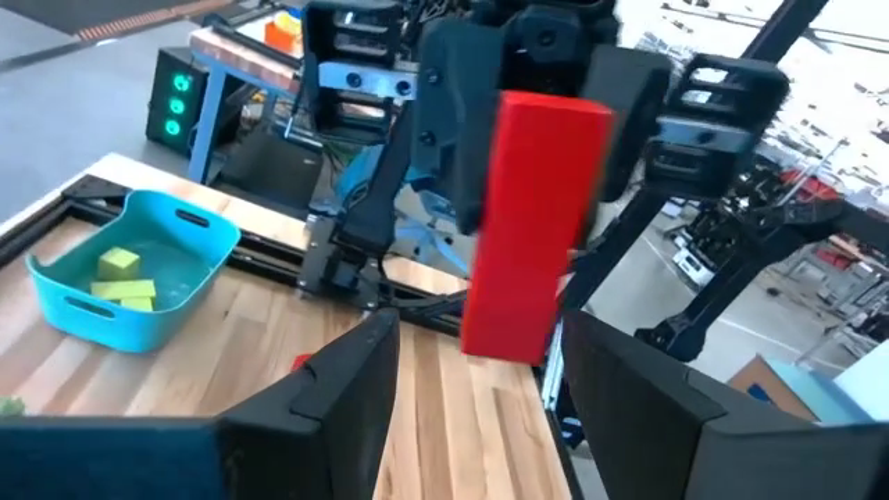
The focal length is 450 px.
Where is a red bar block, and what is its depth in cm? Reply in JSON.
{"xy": [553, 129], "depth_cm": 10.7}
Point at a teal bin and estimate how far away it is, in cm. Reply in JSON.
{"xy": [181, 236], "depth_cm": 61.7}
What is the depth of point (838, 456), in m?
0.040
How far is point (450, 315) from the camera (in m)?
0.777
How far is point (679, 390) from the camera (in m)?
0.066
